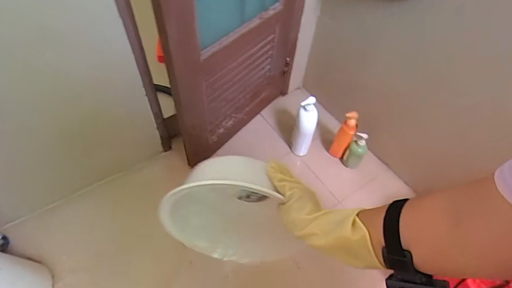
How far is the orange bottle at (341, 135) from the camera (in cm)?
126.6
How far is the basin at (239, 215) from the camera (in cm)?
61.6
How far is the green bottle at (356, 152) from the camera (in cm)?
125.7
